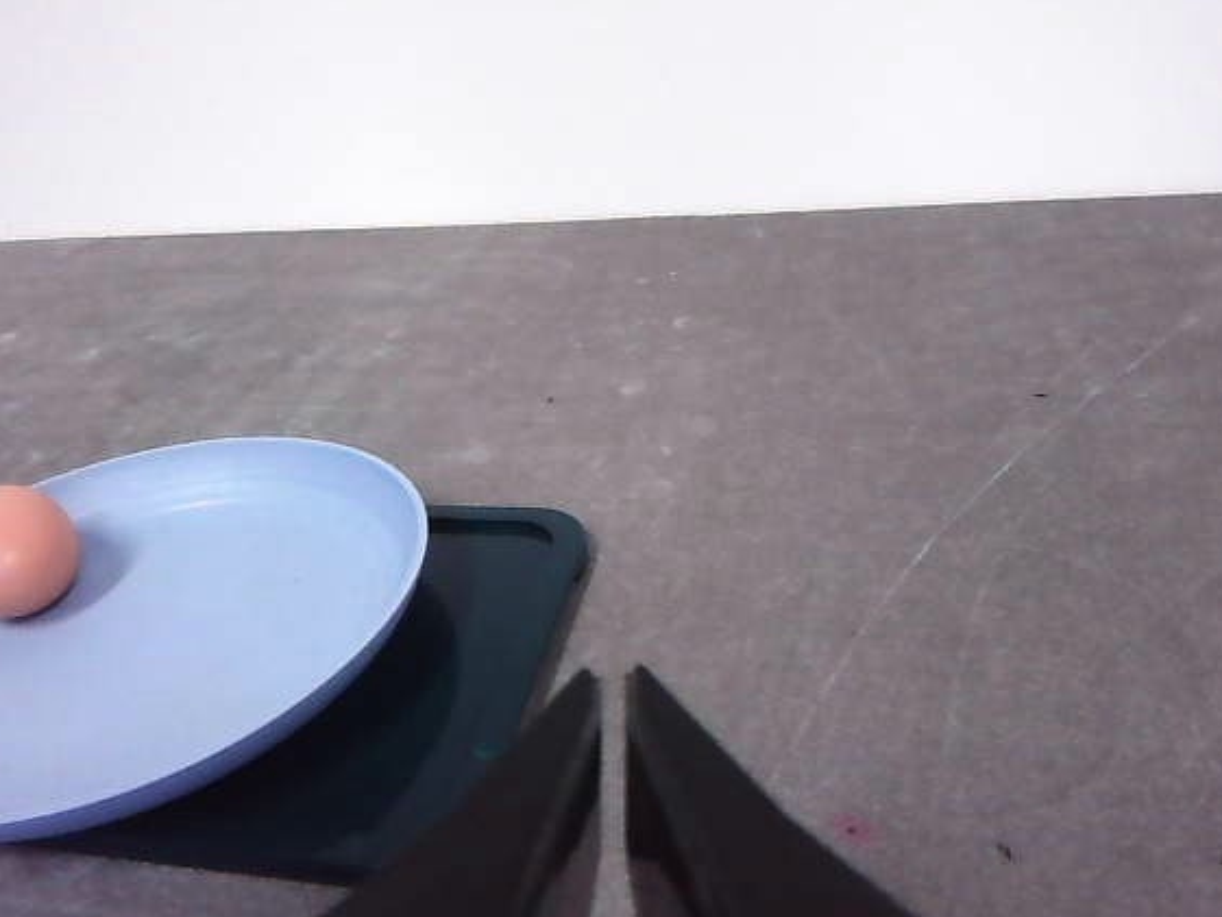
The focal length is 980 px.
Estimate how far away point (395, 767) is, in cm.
28.0
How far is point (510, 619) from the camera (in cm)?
33.2
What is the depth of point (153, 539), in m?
0.38
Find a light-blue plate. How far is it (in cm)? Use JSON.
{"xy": [249, 571], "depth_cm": 36.0}
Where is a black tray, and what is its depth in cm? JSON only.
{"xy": [332, 802], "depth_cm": 27.2}
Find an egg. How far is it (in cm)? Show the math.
Location: (7, 545)
Edge pixels: (7, 486), (7, 617)
Span in pixels = 617 - 486 = 131 px
Real span ~ 4.5 cm
Depth = focal length * real span / span in pixels = 980 * 4.5 / 131 = 33.7 cm
